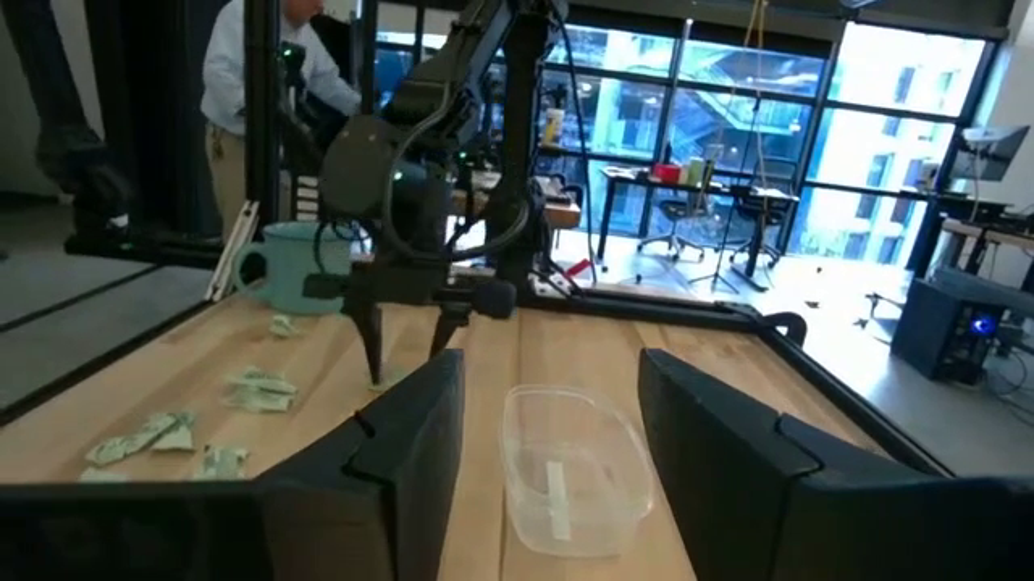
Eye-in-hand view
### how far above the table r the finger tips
roughly 8.2 inches

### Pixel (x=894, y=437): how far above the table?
roughly 0.6 inches

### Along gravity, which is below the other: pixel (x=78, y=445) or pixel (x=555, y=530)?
pixel (x=78, y=445)

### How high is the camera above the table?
roughly 10.2 inches

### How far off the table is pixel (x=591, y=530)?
roughly 0.7 inches

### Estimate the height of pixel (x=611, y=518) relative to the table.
roughly 0.9 inches

